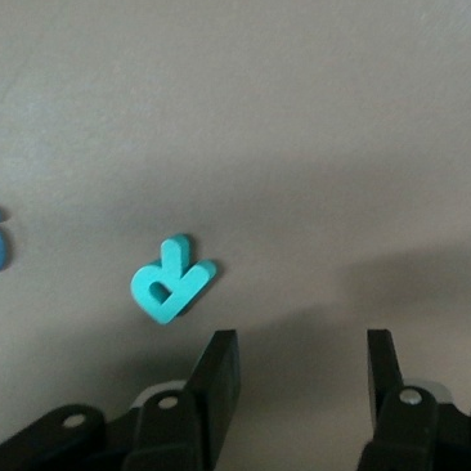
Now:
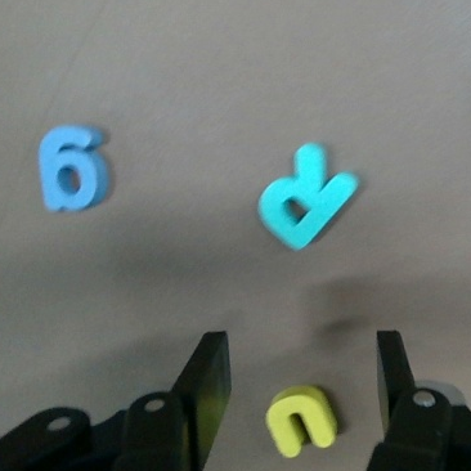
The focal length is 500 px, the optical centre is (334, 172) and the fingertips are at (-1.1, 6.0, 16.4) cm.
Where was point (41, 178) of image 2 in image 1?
out of view
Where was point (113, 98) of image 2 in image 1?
[8, 181]
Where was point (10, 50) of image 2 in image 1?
out of view
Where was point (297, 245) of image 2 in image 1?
[163, 320]
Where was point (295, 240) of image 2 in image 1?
[161, 316]
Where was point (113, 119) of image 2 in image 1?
[8, 199]
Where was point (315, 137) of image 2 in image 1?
[183, 227]
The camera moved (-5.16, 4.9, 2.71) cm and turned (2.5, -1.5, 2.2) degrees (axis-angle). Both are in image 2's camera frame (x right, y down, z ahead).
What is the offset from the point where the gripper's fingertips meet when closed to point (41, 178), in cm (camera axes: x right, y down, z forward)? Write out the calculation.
In image 1: out of view, so can't triangulate
Depth by eye ≈ 19.5 cm
Right of the camera ≈ -11.6 cm
Down from the camera ≈ 0.2 cm
From the fingertips = (right, down, depth) − fingertips = (-11.6, 0.2, 19.5) − (-1.1, 6.0, 16.4) = (-10.5, -5.8, 3.1) cm
Would closing now pinch that exact spot? no
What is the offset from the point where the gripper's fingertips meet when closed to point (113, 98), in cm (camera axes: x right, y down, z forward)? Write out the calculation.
In image 1: (8, 181)
Lens distortion: small
With the camera's turn undone = (8, 181) rotated by (-2.5, 1.5, -2.2) degrees = (27, 215)
Parallax in y = 215 − 98 = 117 px
Pixels from centre = 215 − 172 = 43 px
Depth = (focal length × move down − pixels from centre × move ahead) / parallax = (500 × 4.9 − 43 × 2.71) / 117 = (2450 − 116.53) / 117 = 2333.47 / 117 = 19.9 cm
Right of the camera = (x − centre x) × depth / focal length = (113 − 334) × 19.9 / 500 = -8.8 cm
Down from the camera = (y − centre y) × depth / focal length = (98 − 172) × 19.9 / 500 = -2.9 cm
From the fingertips = (right, down, depth) − fingertips = (-8.8, -2.9, 19.9) − (-1.1, 6.0, 16.4) = (-7.7, -8.9, 3.5) cm
Would closing now pinch that exact spot? no
